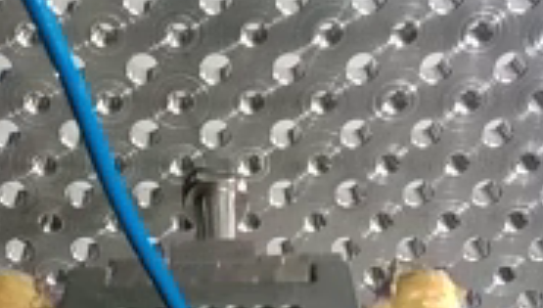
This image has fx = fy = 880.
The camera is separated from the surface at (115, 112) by 24 cm.
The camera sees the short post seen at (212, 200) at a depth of 25 cm.
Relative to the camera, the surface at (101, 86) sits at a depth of 24 cm.
